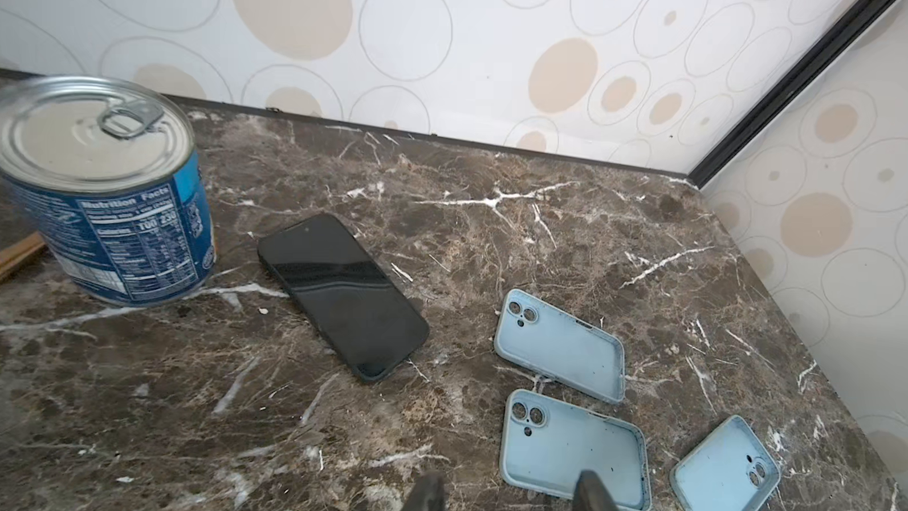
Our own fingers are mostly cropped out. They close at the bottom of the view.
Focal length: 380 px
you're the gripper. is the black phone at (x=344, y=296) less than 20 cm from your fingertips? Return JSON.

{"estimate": false}

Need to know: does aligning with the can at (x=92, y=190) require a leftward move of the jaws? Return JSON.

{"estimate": true}

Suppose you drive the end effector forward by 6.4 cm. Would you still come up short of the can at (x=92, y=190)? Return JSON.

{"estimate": true}

